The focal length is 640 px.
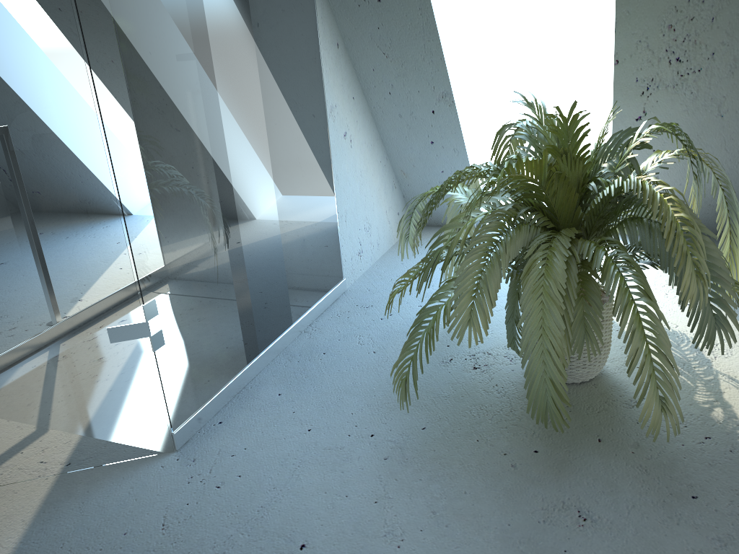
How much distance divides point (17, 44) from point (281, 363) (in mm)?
1301

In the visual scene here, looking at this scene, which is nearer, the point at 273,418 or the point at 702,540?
the point at 702,540

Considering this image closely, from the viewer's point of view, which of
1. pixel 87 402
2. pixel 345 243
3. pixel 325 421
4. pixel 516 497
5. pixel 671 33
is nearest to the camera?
pixel 516 497

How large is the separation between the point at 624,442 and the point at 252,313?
123 cm

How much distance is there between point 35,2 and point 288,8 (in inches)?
41.2

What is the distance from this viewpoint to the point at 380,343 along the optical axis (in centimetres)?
240

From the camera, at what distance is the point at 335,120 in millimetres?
2711

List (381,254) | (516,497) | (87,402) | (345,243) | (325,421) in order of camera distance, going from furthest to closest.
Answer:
(381,254) > (345,243) > (325,421) > (87,402) > (516,497)

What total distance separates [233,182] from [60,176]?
1.95 ft

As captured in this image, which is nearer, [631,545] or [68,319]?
[631,545]

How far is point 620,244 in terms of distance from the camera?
1699 mm

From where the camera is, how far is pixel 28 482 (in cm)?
178

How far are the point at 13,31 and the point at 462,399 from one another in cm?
154

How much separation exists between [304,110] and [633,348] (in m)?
1.51

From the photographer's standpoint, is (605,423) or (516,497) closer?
(516,497)

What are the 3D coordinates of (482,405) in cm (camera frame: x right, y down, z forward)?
(35, 39, 196)

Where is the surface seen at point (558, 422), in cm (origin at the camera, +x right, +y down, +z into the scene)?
(49, 38, 165)

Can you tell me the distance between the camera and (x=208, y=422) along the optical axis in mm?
1995

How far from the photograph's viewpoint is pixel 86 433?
1784 millimetres

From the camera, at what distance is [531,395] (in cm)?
165

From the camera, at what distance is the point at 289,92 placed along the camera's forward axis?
233 cm

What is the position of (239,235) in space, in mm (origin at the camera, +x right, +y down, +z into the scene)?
(-425, -136, 2101)

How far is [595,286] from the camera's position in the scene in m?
1.76
